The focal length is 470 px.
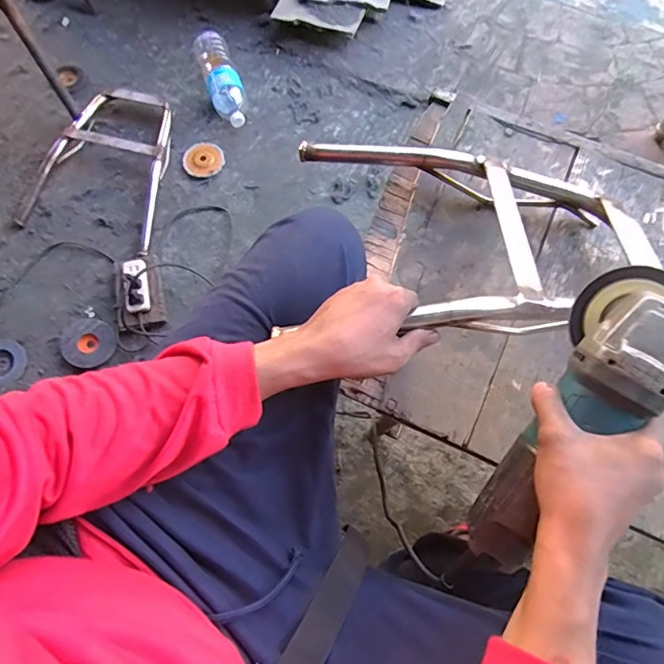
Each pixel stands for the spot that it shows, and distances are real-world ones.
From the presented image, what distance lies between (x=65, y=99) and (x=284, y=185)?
0.54 metres

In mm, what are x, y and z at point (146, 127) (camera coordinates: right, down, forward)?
(-443, -486, 1114)

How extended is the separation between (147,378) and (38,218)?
90.3 cm

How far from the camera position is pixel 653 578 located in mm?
809

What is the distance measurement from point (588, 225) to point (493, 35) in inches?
31.92

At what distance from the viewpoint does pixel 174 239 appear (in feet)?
3.38

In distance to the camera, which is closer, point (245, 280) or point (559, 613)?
point (559, 613)

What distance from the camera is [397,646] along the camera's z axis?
14.49 inches

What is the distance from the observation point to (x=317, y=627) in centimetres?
37.2

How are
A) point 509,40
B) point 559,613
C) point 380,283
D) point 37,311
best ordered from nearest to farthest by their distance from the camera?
point 559,613
point 380,283
point 37,311
point 509,40

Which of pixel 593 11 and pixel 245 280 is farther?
pixel 593 11

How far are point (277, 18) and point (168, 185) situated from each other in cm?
46.9

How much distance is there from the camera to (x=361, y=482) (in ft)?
2.83

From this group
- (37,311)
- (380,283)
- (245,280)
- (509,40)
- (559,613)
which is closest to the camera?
(559,613)

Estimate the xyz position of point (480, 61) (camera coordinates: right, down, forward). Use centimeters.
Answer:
(35.4, -64.4, 111.3)

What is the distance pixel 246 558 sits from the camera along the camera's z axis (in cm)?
38.7

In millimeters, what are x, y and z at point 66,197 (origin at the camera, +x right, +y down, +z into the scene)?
(-597, -303, 1054)

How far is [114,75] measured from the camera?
1187 mm

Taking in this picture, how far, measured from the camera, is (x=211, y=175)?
1.06 metres

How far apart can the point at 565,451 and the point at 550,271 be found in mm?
296

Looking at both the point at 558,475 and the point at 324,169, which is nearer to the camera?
the point at 558,475

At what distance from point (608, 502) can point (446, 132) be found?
1.553 ft

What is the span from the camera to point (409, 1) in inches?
45.87
